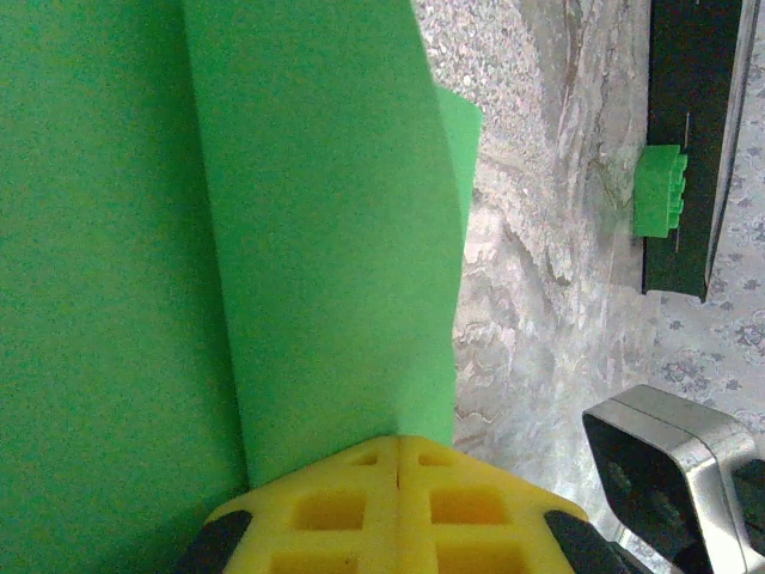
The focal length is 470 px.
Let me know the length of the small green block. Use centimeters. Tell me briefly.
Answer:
Measured end to end, the small green block is approximately 5.5 cm.
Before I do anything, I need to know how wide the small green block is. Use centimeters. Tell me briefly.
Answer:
To grasp the small green block, the gripper must open about 2.8 cm.
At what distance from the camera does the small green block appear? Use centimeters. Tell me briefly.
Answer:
The small green block lies at roughly 27.7 cm from the camera.
